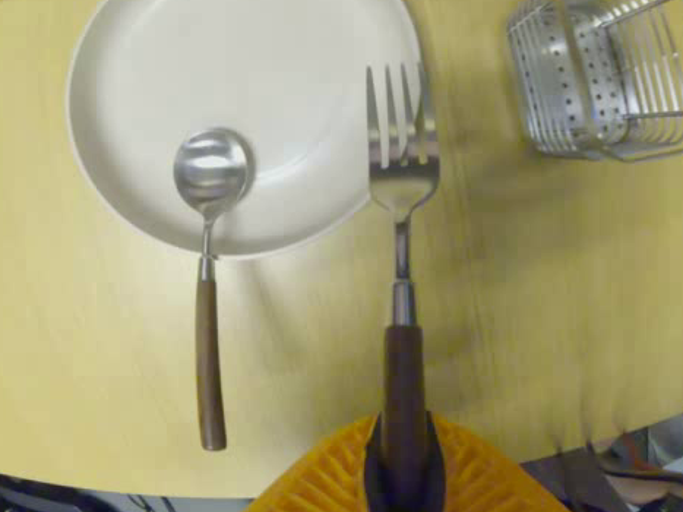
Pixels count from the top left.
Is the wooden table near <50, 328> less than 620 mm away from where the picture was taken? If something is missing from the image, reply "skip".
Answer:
yep
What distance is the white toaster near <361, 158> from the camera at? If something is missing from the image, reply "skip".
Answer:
skip
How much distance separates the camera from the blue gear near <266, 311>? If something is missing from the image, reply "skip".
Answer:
skip
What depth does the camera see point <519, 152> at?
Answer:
267 mm
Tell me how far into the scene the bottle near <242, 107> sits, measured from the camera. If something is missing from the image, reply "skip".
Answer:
skip
